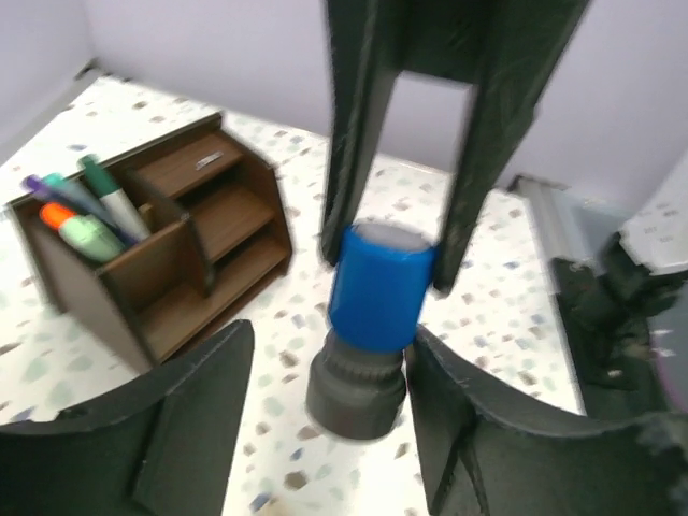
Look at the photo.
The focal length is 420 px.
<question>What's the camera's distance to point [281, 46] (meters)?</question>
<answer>0.622</answer>
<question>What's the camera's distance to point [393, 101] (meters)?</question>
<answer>0.667</answer>
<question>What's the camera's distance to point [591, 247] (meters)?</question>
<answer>0.671</answer>
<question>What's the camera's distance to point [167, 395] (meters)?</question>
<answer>0.081</answer>
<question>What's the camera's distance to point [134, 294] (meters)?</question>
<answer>0.332</answer>
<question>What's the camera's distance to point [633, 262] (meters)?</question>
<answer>0.451</answer>
